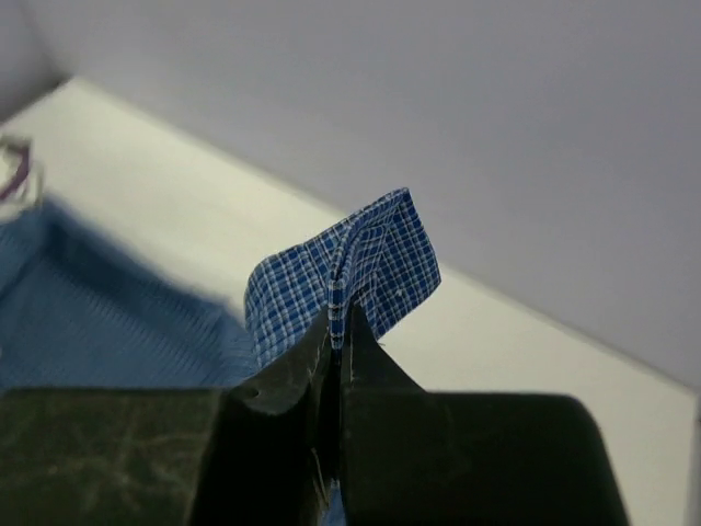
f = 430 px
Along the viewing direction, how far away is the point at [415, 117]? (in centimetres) 46.5
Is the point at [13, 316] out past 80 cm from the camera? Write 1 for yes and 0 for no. 0
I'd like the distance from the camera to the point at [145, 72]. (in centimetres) 64.5
